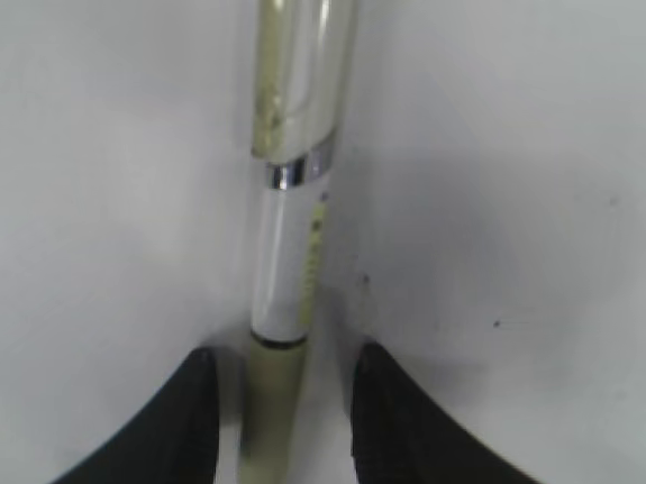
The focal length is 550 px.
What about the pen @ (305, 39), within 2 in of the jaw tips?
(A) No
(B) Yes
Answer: A
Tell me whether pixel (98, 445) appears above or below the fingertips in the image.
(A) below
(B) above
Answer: A
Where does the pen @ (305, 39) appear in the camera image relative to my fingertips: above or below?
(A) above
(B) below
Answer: A
